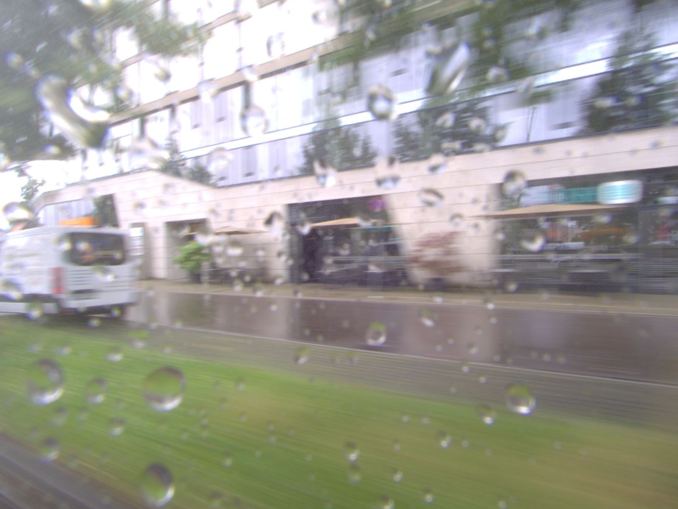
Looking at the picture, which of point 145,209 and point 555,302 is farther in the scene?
point 145,209

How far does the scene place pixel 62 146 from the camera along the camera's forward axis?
25.4ft

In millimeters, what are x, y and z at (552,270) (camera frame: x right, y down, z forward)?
(7323, 537, 14294)

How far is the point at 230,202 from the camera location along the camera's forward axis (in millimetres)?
22568

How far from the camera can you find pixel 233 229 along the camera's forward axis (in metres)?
19.6

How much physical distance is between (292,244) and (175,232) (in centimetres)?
965

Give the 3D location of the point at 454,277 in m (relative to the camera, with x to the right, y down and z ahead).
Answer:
(4.40, 0.83, 15.82)

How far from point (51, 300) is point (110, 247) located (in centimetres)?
236

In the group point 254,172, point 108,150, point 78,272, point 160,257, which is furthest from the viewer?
point 160,257

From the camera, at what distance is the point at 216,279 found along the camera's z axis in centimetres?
2497

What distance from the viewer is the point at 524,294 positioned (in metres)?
13.5

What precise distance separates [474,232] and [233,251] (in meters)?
12.8

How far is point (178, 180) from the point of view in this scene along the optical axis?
2489 cm

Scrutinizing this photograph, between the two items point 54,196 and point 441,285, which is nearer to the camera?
point 441,285

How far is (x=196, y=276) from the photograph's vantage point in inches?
888

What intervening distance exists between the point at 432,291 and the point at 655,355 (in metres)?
8.69

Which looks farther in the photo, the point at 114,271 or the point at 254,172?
the point at 254,172

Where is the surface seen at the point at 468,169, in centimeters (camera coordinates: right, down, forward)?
(483, -305, 1561)

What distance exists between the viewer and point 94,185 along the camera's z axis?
2999 centimetres

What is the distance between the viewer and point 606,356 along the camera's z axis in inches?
523

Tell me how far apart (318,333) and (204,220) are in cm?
1791

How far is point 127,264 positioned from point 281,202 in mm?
10475

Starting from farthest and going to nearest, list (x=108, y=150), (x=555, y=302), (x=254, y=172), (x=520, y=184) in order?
(x=254, y=172)
(x=520, y=184)
(x=555, y=302)
(x=108, y=150)
